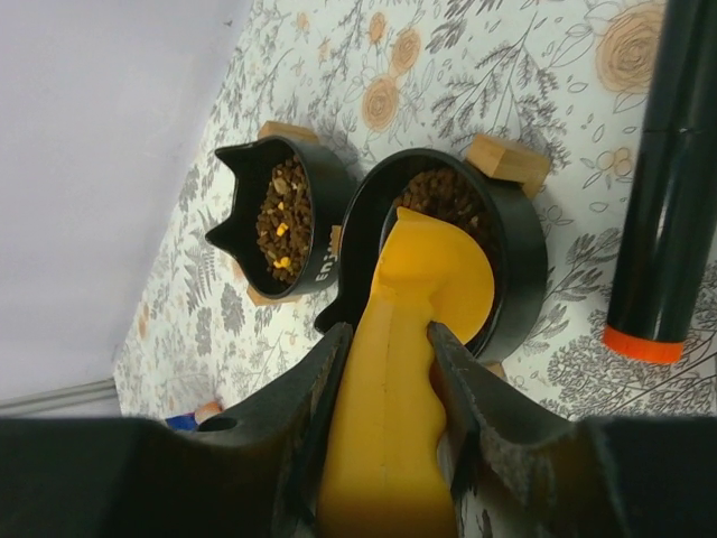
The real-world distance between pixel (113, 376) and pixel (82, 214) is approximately 19.2 inches.
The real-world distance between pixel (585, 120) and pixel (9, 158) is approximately 23.7 inches.
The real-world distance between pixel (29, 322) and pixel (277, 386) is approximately 34.0 inches.
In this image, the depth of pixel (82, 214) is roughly 26.5 inches.
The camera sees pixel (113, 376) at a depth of 40.7 inches.
